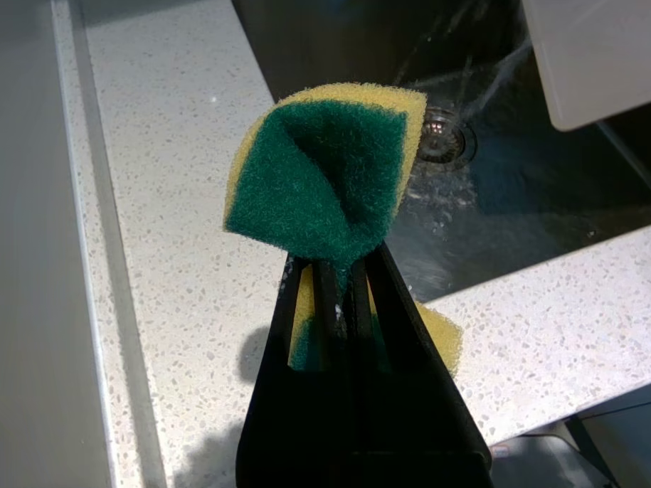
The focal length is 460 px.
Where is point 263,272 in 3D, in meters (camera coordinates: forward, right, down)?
(0.328, -0.045, 0.021)

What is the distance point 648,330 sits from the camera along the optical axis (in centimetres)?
32.4

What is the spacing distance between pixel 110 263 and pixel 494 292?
10.29 inches

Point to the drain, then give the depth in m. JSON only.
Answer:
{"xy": [440, 139], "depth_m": 0.696}

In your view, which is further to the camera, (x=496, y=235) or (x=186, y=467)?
(x=496, y=235)

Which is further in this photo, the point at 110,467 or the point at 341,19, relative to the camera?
the point at 341,19

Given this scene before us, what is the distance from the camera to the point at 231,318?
1.025ft

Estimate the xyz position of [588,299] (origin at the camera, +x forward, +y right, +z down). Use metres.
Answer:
(0.332, 0.182, 0.039)

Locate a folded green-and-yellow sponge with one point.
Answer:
(323, 172)

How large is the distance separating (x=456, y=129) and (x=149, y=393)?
0.586m

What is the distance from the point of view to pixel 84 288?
0.273 meters

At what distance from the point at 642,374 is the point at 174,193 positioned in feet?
1.143

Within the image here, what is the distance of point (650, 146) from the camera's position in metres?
0.660

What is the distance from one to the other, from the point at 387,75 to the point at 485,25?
157 mm

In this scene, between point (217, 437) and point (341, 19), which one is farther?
point (341, 19)

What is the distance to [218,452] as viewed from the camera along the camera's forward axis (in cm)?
27.5

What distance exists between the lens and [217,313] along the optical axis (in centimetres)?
31.3

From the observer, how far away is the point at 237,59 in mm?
425

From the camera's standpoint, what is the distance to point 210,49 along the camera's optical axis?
16.90 inches
